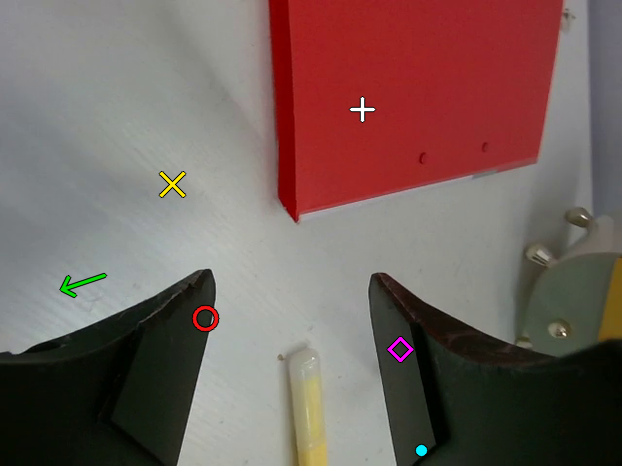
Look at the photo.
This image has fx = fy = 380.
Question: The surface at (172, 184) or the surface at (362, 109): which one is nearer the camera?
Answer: surface at (172, 184)

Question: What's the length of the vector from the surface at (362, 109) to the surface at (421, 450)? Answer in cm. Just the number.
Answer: 19

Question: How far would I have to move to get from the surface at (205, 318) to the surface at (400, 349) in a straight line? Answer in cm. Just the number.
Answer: 7

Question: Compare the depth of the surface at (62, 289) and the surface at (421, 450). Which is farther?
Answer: surface at (62, 289)

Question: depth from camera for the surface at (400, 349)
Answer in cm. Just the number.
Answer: 10

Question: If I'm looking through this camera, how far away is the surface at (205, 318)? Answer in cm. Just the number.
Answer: 14

